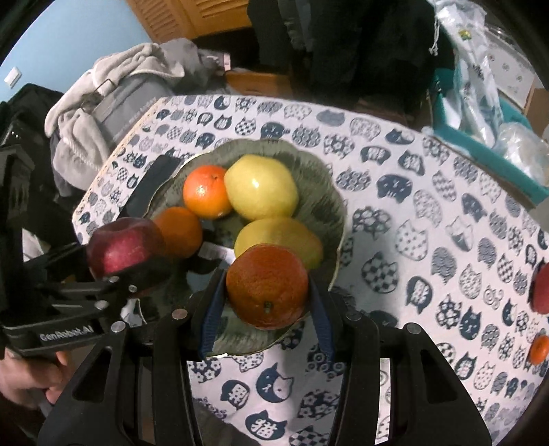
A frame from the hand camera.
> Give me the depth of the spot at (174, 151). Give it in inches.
Somewhere near 14.0 in.
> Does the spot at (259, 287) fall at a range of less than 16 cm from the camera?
yes
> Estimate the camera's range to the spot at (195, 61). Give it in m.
About 0.550 m.
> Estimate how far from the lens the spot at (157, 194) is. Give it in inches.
Estimated at 10.2 in.
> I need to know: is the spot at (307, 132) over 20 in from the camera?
no
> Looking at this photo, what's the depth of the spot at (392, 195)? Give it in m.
It's about 0.187 m away.
